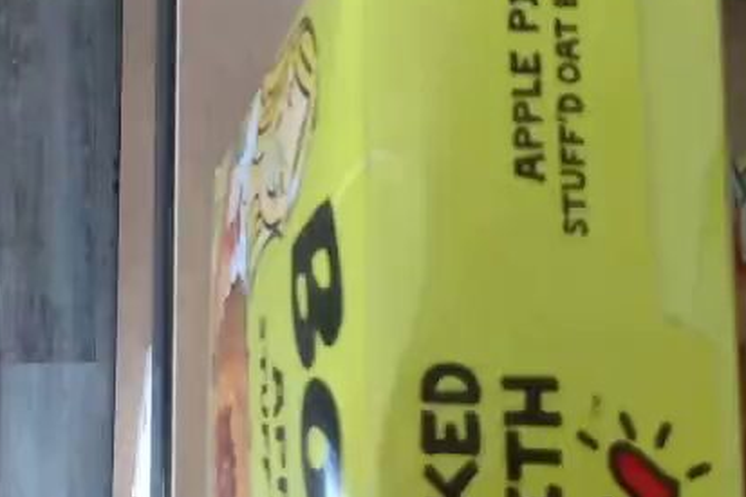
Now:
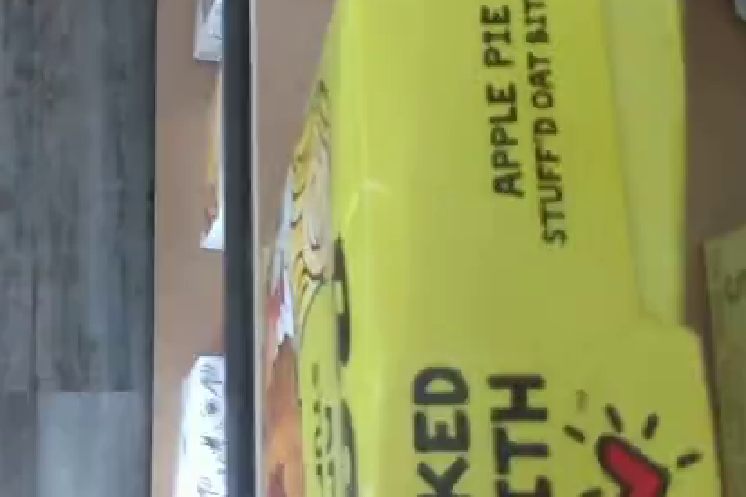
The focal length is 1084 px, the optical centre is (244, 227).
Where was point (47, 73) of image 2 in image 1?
[12, 38]
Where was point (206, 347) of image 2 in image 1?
hidden
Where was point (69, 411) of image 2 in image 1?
[32, 381]
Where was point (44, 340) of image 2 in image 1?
[7, 310]
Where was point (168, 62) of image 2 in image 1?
[135, 27]
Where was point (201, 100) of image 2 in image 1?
hidden
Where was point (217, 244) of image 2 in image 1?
hidden
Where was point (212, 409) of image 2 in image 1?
hidden
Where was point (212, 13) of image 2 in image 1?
out of view
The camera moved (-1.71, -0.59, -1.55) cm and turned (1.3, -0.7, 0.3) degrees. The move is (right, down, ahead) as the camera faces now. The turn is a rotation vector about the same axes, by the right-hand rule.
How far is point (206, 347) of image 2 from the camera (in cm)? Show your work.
Match in image 1: hidden, so can't triangulate
Estimated depth: about 95.0 cm
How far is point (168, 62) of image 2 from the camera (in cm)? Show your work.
Match in image 1: (135, 27)
Lens distortion: small
Corrected for the turn = (135, 27) rotated by (-1.3, 0.7, -0.3) degrees = (148, 53)
Shift in x = 148 - 168 = -20 px
Pixels from centre = 148 - 244 = -96 px
Depth = (focal length * move right - pixels from centre * move ahead) / shift = (1084 * (-1.71) - (-96) * (-1.55)) / (-20) = (-1853.64 - 148.8) / (-20) = -2002.44 / (-20) = 100.1 cm
